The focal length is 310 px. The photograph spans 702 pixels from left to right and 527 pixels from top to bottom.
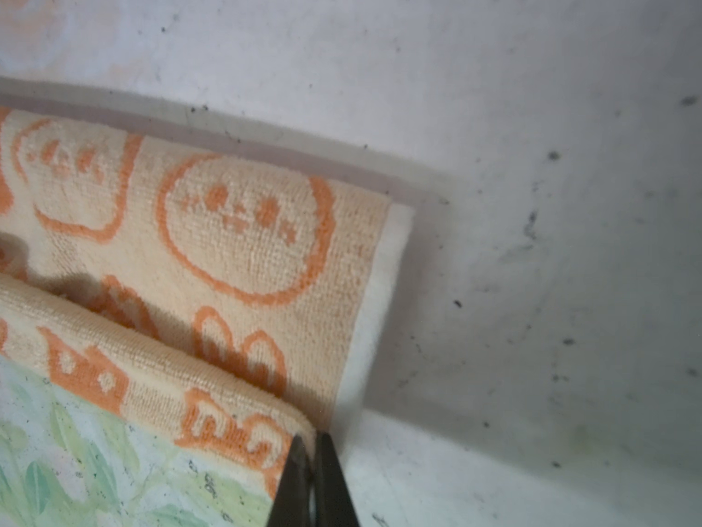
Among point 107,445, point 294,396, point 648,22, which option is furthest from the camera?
point 107,445

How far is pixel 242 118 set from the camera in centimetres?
9.3

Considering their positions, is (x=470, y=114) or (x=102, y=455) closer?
(x=470, y=114)

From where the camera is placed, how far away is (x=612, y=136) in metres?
0.08

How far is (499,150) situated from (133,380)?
0.414ft

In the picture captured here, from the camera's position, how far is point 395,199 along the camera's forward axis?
89 millimetres

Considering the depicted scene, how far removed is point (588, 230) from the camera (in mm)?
81

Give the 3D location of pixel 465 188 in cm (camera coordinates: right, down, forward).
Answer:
(2.8, -1.8, 8.5)

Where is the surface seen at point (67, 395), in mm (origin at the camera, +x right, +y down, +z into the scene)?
(-158, 69, 152)

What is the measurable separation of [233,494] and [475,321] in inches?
5.12

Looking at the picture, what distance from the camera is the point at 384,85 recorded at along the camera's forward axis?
83mm

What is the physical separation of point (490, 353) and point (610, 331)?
0.03 meters

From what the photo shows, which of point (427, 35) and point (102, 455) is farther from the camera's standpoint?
point (102, 455)

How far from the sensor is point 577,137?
7.7 centimetres

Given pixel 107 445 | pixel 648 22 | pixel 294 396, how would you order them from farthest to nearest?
pixel 107 445
pixel 294 396
pixel 648 22

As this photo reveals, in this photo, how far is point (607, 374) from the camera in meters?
0.09

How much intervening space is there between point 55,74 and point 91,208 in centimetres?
6.2

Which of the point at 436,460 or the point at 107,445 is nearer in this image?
the point at 436,460

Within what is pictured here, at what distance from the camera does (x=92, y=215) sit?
0.09 metres

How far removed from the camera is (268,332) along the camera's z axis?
3.46 inches

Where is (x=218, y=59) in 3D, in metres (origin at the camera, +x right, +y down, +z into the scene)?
(-0.041, -0.057, 0.091)

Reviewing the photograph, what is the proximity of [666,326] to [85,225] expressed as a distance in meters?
0.16

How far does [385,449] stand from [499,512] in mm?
38
